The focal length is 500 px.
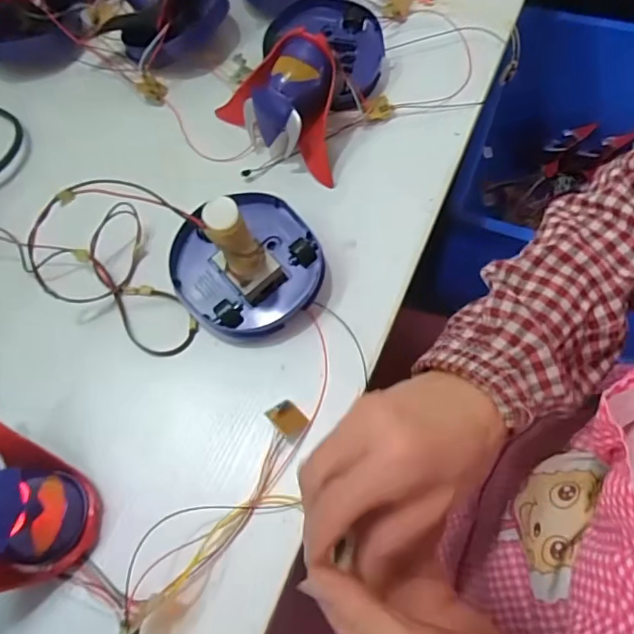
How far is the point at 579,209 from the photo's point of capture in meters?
0.322

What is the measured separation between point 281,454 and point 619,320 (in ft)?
0.729

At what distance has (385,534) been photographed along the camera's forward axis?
9.62 inches

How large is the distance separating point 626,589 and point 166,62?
52.6cm

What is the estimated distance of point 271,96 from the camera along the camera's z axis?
39.1cm

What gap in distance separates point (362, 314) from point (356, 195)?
0.363 ft

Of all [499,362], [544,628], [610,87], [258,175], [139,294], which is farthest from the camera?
[610,87]

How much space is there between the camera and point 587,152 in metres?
0.805

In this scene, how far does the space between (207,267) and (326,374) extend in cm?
11.8

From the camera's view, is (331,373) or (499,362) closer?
(499,362)

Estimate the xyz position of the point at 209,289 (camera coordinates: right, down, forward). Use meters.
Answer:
(-0.078, -0.020, 0.364)

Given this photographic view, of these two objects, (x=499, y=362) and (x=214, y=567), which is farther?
(x=214, y=567)

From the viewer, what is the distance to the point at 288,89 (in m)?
0.388

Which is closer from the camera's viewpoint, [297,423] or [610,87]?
[297,423]

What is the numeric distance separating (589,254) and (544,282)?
31mm

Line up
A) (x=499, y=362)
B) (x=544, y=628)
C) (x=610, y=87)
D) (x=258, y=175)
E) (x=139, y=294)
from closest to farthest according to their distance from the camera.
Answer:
(x=499, y=362) < (x=544, y=628) < (x=139, y=294) < (x=258, y=175) < (x=610, y=87)

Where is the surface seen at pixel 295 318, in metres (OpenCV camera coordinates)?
(-0.016, 0.001, 0.360)

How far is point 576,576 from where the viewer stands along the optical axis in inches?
9.98

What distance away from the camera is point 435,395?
0.248 m

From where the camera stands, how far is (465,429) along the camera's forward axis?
9.42 inches

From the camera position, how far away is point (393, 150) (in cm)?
44.0

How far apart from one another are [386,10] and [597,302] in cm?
38.2

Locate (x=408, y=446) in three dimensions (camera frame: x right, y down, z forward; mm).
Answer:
(42, 59, 227)
